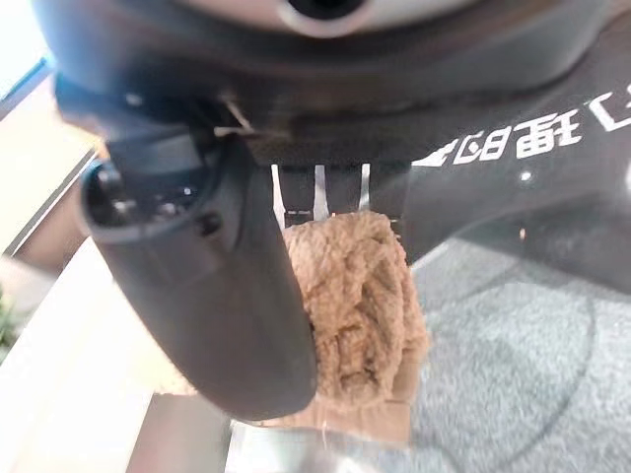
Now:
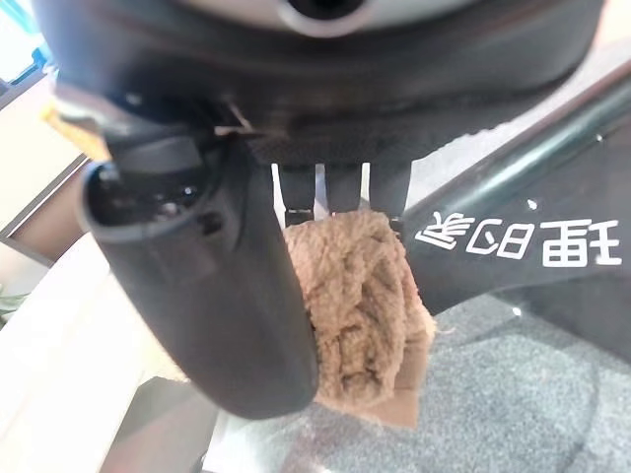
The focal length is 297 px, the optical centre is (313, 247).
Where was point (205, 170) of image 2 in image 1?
on the gripper
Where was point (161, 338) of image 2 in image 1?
on the gripper
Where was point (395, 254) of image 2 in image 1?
on the gripper
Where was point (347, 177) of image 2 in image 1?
on the gripper
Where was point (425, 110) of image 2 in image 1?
on the gripper
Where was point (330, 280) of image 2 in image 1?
moved
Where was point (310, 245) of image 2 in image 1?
moved
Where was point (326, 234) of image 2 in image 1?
moved
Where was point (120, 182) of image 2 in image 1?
on the gripper
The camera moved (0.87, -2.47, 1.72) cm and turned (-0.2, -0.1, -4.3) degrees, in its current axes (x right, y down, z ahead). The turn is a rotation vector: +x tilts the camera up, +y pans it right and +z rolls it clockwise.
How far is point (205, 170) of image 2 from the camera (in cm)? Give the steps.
Same point in image 1: it moves with the camera, so can't triangulate
Depth ~ 5.1 cm
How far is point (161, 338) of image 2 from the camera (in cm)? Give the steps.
Same point in image 1: it moves with the camera, so can't triangulate
Depth ~ 6.1 cm
